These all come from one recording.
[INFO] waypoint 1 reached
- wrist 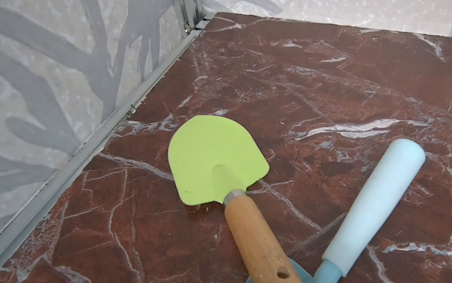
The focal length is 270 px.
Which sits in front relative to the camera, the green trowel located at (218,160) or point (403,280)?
point (403,280)
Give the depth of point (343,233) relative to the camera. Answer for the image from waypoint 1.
approximately 159 mm
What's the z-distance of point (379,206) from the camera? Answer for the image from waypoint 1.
approximately 163 mm
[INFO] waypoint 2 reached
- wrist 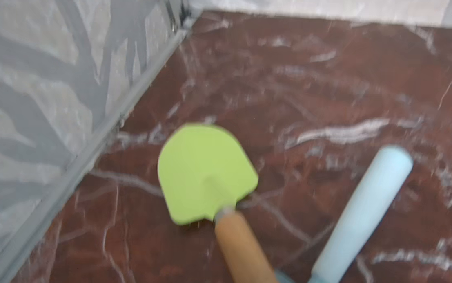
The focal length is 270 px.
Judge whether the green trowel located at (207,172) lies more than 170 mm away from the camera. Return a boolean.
true
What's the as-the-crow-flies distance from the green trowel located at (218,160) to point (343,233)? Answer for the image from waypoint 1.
approximately 111 mm
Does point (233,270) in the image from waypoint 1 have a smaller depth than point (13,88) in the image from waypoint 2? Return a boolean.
true
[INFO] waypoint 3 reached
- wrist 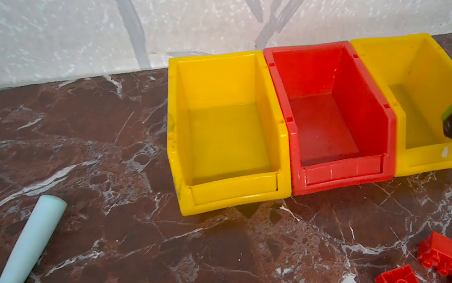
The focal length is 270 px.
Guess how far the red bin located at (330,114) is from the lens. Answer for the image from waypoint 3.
approximately 387 mm
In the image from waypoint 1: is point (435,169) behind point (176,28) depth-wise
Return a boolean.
false
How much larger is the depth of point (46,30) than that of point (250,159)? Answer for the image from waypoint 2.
approximately 68 mm
